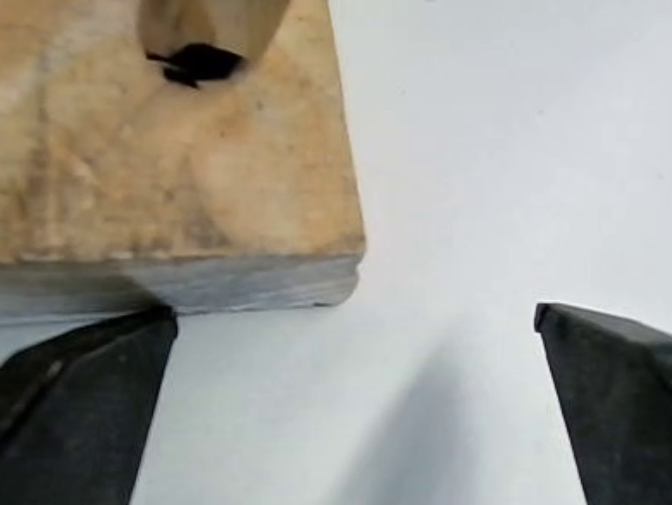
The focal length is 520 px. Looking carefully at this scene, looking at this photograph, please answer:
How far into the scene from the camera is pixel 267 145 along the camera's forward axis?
3.38 inches

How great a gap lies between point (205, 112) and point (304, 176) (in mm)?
18

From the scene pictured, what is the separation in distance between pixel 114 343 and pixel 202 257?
0.016 meters

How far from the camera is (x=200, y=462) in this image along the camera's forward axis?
3.91 inches

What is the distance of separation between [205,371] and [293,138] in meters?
0.050

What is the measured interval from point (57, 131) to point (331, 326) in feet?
0.203

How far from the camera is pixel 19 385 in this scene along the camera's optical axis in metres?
0.064

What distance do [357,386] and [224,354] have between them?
0.092ft

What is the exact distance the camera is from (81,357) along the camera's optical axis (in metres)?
0.068

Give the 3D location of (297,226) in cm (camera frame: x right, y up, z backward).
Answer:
(-0.6, 0.4, -8.3)

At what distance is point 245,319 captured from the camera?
4.33 inches

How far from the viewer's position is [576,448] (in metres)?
0.082

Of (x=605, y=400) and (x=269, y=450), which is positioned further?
(x=269, y=450)

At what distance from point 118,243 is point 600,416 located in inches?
2.90

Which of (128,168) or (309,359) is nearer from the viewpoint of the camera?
(128,168)

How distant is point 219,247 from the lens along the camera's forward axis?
0.079 meters

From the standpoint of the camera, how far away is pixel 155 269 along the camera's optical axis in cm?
8.0

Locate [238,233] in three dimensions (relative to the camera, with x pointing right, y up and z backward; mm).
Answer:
(-15, 3, -80)

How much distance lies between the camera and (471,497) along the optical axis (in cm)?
10.5

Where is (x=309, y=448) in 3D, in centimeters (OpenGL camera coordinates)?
(-0.5, -3.9, -10.4)
